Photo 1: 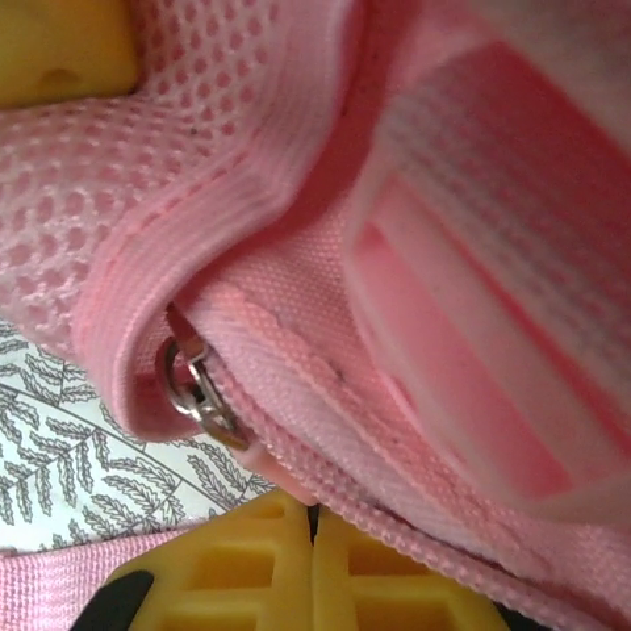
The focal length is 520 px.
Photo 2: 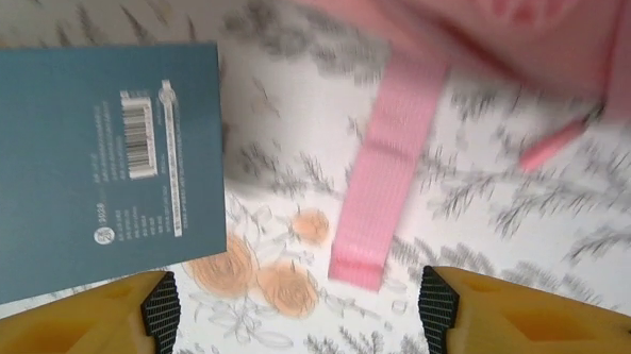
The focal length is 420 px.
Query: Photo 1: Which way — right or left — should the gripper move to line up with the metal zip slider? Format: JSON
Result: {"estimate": "left"}
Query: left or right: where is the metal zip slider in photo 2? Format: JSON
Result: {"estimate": "right"}
